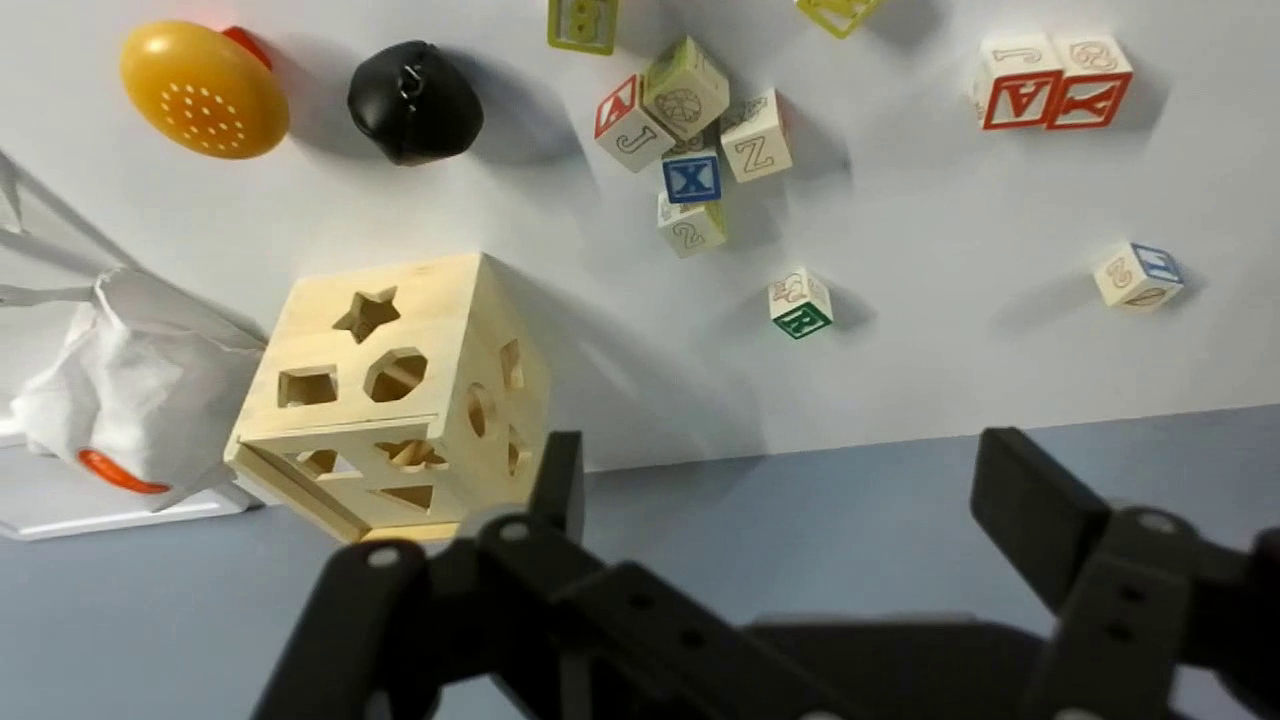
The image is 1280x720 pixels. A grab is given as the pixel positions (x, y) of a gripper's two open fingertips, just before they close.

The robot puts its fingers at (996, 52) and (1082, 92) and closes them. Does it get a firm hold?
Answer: No

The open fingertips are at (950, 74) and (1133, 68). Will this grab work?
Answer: Yes

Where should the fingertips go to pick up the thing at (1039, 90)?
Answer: [[1017, 133], [1061, 3]]

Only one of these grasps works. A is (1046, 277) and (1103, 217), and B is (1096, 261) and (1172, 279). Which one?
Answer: B

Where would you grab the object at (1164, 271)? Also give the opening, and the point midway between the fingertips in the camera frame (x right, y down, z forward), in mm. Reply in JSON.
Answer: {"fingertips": [[1093, 293], [1156, 239]], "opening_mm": 51, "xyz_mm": [298, -59, 456]}

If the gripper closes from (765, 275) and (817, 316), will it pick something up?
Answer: Yes

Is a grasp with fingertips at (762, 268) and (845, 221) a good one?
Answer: No

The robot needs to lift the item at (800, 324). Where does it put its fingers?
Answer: [[767, 309], [833, 275]]

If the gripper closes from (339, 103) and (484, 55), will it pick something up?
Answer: Yes

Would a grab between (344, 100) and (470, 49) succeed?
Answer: Yes

